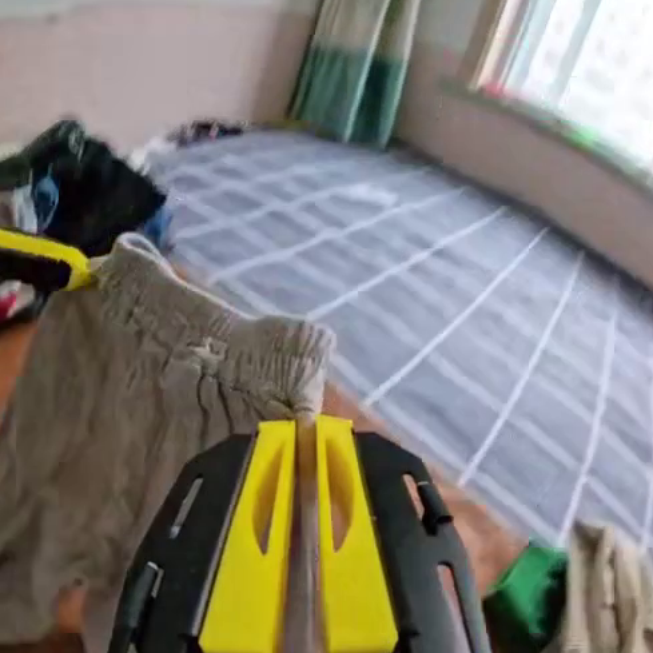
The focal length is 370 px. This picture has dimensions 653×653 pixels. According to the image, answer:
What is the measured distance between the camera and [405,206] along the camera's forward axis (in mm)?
1193

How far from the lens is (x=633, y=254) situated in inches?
51.65

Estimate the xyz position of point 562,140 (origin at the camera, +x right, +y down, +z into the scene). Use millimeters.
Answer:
(953, -827, 1334)

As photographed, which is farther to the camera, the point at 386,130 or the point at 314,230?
the point at 386,130

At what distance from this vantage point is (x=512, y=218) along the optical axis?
4.576 feet

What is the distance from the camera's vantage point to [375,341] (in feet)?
2.246

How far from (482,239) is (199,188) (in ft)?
2.818

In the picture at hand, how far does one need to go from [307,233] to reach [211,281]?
309mm

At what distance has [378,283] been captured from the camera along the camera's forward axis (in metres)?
0.822

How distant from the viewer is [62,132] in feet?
1.687

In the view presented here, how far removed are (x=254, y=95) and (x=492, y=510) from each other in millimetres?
1846

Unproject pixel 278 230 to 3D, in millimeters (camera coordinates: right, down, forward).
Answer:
(-113, -235, 910)

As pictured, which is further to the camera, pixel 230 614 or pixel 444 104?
pixel 444 104

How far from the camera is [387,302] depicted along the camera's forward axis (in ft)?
2.556

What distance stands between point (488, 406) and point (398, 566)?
2.084 feet

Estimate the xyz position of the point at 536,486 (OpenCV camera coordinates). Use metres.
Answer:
(0.346, 0.240, 0.514)

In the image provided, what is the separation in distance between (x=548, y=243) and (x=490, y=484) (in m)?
1.157

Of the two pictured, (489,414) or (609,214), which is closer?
(489,414)

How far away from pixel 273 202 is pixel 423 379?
65.7 cm

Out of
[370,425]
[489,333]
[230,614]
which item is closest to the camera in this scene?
[230,614]

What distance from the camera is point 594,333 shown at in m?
0.934

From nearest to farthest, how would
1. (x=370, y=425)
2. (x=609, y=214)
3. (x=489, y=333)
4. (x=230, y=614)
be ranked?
1. (x=230, y=614)
2. (x=370, y=425)
3. (x=489, y=333)
4. (x=609, y=214)

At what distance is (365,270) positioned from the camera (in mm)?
848
